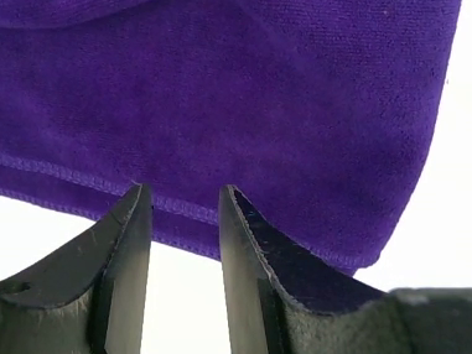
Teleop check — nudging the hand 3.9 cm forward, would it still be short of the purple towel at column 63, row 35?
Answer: yes
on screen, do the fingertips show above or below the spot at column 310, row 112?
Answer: below
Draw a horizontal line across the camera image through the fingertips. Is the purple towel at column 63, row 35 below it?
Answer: no
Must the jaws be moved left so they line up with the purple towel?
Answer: yes
